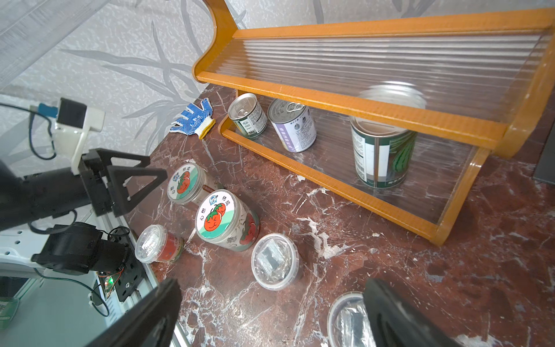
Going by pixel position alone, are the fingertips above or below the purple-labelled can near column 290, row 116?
below
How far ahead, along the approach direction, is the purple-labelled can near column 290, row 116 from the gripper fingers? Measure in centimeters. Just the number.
28.5
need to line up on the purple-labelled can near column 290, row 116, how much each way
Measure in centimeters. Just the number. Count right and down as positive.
(+3.0, -2.1)
